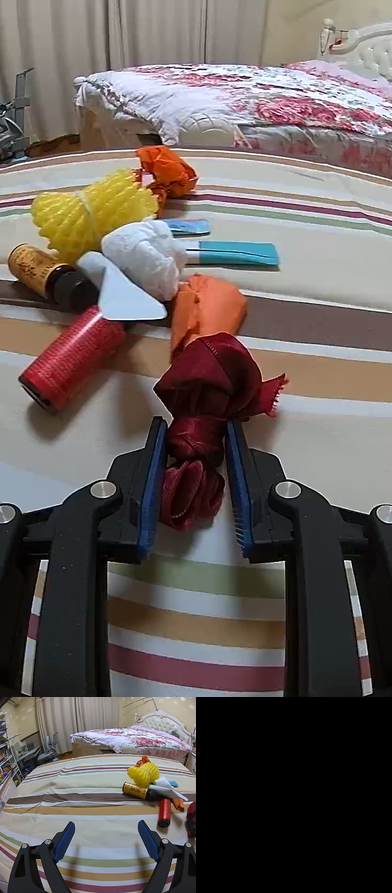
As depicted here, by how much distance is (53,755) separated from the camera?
183.3 cm

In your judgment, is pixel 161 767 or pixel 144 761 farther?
pixel 161 767

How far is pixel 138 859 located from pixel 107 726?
3.254 metres

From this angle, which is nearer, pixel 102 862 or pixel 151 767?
pixel 102 862

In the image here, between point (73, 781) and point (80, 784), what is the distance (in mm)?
27

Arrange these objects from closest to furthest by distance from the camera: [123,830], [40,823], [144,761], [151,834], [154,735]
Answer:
[151,834], [123,830], [40,823], [144,761], [154,735]

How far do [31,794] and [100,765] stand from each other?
24.9 centimetres

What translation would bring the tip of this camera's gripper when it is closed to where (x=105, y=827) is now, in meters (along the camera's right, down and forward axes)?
(0.000, 0.013, 0.013)

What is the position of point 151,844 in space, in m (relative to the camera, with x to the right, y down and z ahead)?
(0.050, 0.047, 0.068)

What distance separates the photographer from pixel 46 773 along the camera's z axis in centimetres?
31.9

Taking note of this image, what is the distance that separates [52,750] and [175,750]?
2.307 m

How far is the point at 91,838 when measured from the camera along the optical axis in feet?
0.429

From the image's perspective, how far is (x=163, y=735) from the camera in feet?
3.809

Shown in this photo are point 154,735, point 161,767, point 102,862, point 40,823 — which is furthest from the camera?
point 154,735

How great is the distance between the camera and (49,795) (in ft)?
0.708

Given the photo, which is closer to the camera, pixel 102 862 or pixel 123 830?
pixel 102 862

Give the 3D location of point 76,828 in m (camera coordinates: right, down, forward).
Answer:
(-0.036, 0.056, 0.146)

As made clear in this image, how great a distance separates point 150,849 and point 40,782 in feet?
1.110

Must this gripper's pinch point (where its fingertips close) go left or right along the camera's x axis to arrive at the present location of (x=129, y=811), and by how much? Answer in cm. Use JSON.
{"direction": "right", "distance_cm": 4.6}

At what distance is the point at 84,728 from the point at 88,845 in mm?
2885

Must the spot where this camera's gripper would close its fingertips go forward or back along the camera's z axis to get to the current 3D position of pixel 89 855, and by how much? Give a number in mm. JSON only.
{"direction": "back", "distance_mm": 18}

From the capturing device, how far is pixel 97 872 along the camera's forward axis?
9.1cm

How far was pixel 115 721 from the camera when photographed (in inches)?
93.15

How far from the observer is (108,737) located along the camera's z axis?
2.042 ft

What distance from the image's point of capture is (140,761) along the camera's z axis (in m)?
0.242

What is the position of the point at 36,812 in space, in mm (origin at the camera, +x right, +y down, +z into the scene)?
(-145, 39, 180)

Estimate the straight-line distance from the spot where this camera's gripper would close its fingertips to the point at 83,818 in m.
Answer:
0.048
